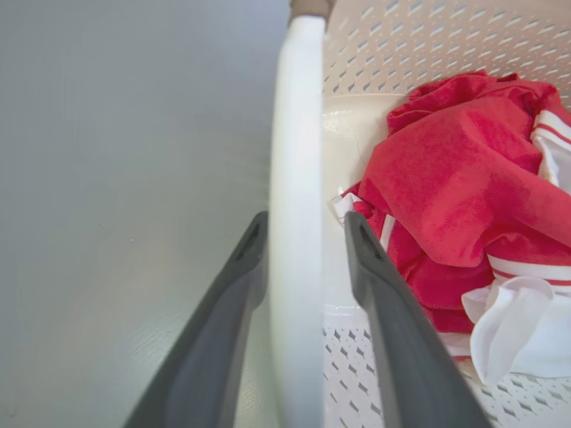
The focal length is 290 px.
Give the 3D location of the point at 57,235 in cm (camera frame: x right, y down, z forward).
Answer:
(-14.5, 1.3, 18.6)

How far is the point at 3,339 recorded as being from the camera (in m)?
0.18

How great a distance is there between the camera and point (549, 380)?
167 millimetres

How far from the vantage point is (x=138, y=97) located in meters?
0.19

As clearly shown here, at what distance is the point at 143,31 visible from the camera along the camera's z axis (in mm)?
191

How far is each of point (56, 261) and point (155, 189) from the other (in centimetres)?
7.6

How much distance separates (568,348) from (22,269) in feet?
1.10

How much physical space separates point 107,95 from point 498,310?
0.27 meters

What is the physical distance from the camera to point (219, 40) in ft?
0.67

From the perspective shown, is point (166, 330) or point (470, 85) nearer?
point (470, 85)

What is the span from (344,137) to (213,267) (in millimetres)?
128

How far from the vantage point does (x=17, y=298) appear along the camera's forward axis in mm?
182

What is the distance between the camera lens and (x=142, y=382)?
200mm

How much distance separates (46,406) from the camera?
187 millimetres

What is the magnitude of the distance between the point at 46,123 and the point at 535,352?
32.9 cm

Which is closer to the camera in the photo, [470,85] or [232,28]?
[470,85]

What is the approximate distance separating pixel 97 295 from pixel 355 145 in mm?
198

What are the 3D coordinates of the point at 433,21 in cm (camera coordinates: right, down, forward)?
(7.7, -10.0, 14.1)

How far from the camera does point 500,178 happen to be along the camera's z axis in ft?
0.44

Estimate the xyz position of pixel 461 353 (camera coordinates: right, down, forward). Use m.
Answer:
(0.108, 0.086, 0.173)
